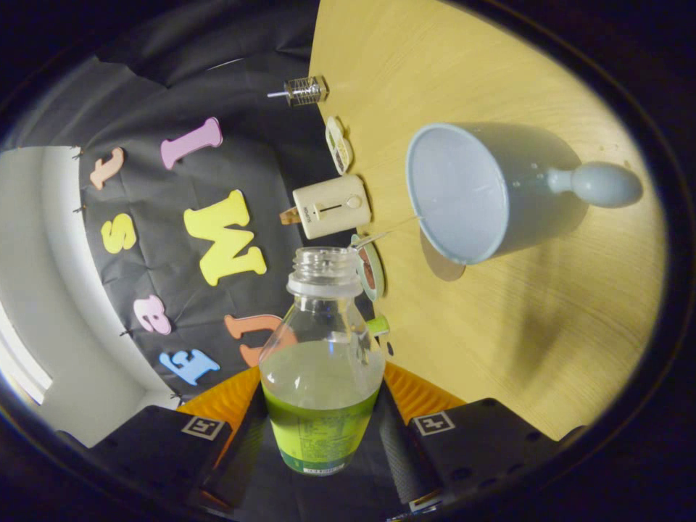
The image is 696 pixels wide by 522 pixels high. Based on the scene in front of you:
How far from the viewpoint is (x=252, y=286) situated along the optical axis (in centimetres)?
84.0

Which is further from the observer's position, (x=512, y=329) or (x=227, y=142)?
(x=227, y=142)

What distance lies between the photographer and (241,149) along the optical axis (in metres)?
0.68

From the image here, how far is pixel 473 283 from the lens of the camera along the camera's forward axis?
271mm

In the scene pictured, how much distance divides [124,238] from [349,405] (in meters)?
1.24

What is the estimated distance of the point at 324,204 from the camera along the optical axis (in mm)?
477

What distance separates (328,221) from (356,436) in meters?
0.46

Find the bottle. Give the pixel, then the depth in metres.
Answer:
(321,362), 0.093 metres

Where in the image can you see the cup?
(467, 192)

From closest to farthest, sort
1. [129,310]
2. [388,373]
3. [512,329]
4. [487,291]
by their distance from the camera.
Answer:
[388,373]
[512,329]
[487,291]
[129,310]

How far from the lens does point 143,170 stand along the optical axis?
630 millimetres

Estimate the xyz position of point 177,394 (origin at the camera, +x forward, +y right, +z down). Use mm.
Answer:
(959, -1086, 1012)

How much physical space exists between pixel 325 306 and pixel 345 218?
0.42m

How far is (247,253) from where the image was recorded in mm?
802

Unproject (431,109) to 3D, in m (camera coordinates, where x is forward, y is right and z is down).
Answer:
(0.218, 0.113, -0.217)

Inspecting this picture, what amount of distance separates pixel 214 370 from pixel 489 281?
1.27 meters

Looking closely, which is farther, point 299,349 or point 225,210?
point 225,210

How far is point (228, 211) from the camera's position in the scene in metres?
0.75

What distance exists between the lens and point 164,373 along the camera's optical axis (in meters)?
0.93

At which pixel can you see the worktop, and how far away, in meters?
(504, 348), 0.210 meters
